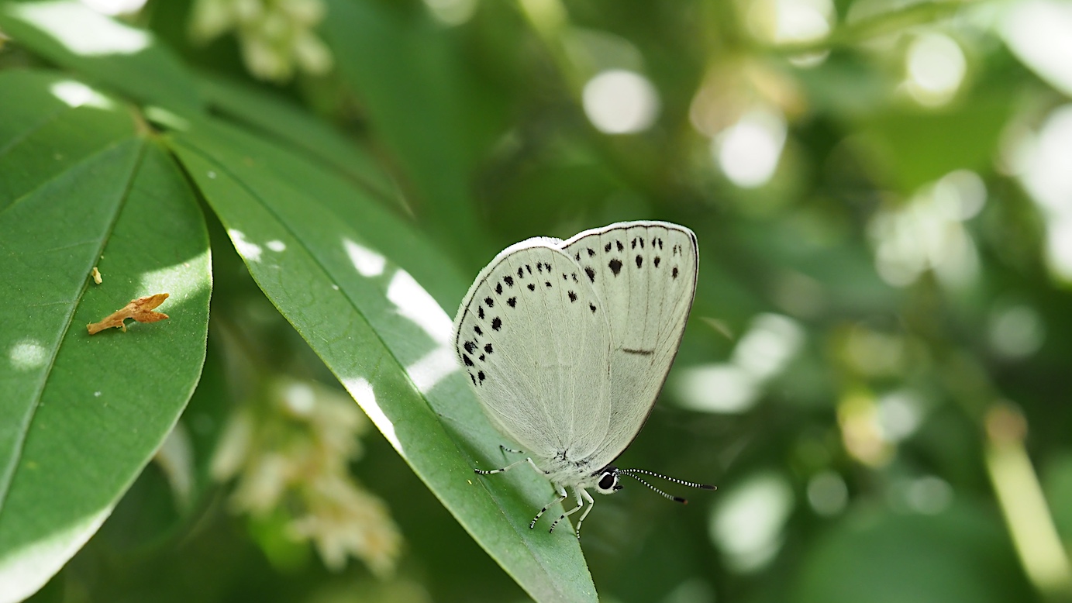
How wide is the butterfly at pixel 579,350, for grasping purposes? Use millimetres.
About 15 millimetres.
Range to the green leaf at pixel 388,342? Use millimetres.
About 92 millimetres.
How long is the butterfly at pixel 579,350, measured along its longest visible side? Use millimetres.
About 21 millimetres.
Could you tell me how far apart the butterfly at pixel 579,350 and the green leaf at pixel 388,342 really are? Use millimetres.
About 21 millimetres.
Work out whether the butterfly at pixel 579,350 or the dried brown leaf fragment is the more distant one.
The butterfly.
